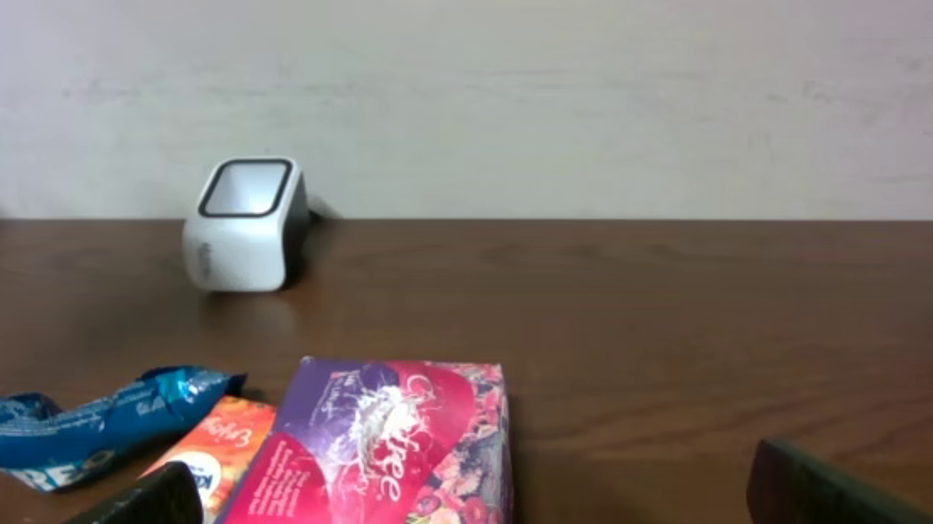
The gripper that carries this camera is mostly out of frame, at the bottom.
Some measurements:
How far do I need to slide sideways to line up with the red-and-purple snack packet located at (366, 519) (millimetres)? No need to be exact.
Roughly 38 millimetres left.

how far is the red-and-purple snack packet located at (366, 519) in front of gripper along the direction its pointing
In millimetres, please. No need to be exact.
Estimated 90 millimetres.

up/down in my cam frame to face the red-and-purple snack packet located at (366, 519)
Direction: down.

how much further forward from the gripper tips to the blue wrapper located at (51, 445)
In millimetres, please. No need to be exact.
Close to 145 millimetres.

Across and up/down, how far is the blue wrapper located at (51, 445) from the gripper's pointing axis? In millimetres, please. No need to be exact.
Move 208 millimetres left and 109 millimetres down.

